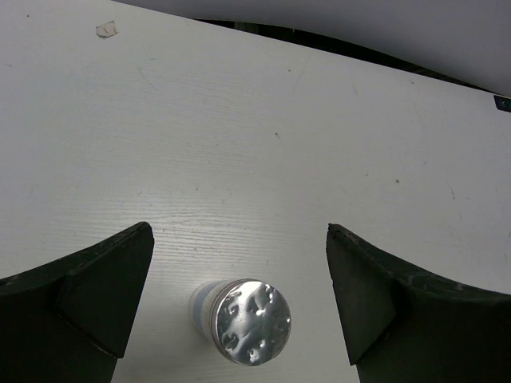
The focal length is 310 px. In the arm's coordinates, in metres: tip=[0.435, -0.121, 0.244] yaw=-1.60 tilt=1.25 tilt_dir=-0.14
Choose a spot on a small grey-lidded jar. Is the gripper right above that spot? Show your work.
Small grey-lidded jar: pixel (242, 314)
Going straight down, the gripper lands at: (181, 274)
Error right in the picture: about 0.027 m
Error up in the picture: about -0.039 m
Picture right, in the arm's axes = (cos(yaw), sin(yaw)) = (cos(-1.60), sin(-1.60)) = (-0.029, -1.000)
Picture up, in the arm's axes = (-sin(yaw), cos(yaw)) = (1.000, -0.029)
Move = error right * picture right + error up * picture up = 0.027 * (-0.029, -1.000) + (-0.039) * (1.000, -0.029) = (-0.040, -0.026) m
New position = tip + move = (0.435, -0.121) + (-0.040, -0.026) = (0.395, -0.147) m
Length of the move = sqrt((-0.040)^2 + (-0.026)^2) = 0.048 m
Lined up (within 0.02 m)? 0.048 >= 0.02, so no
